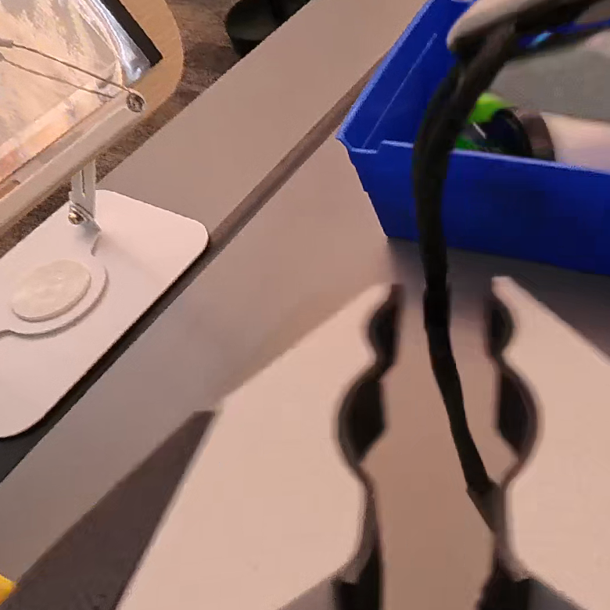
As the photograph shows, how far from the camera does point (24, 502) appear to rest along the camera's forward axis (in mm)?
453

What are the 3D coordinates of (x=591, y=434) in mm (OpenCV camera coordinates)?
(41, 19, 81)

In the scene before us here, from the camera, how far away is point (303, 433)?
9.2 cm

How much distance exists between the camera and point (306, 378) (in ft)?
0.339

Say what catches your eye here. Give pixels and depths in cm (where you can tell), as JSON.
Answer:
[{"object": "blue bin", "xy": [550, 208], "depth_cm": 39.2}, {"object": "black wrist-strap cord", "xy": [433, 208]}, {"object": "grey table", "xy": [263, 324], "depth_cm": 49.1}]

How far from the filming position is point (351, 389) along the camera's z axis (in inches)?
3.91

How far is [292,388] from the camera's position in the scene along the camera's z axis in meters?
0.101

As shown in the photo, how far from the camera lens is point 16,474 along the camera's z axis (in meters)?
0.469

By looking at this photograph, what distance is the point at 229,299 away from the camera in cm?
51.7

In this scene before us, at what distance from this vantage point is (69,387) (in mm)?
501
